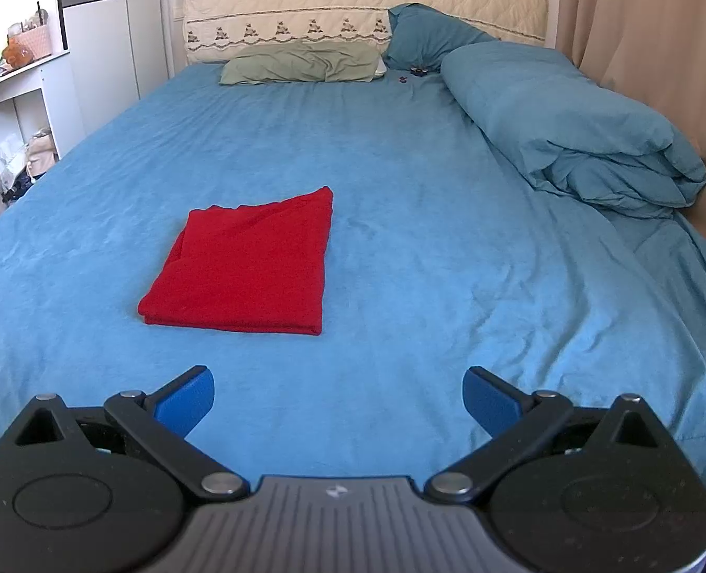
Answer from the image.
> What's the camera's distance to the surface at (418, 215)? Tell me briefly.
The depth is 64.5 cm.
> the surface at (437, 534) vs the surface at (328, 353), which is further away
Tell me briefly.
It's the surface at (328, 353).
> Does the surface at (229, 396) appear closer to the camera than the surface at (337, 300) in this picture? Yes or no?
yes
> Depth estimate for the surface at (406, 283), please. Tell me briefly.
About 51.6 cm from the camera.
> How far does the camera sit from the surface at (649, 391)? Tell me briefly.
Close to 37.5 cm.
